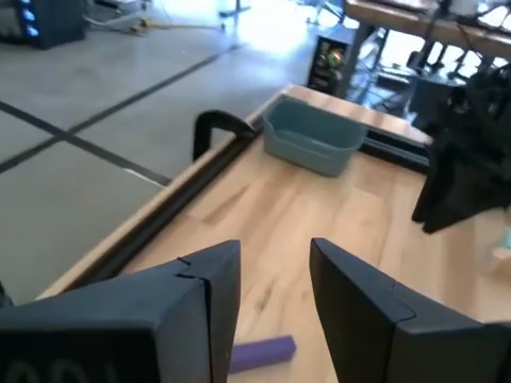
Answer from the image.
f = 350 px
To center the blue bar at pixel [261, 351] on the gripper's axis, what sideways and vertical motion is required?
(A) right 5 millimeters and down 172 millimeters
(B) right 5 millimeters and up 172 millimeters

(A)

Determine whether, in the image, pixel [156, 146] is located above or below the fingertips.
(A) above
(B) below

(A)

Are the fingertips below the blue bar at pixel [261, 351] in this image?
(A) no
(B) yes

(A)

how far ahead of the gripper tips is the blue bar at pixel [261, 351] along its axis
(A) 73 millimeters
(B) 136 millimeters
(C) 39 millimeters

(B)

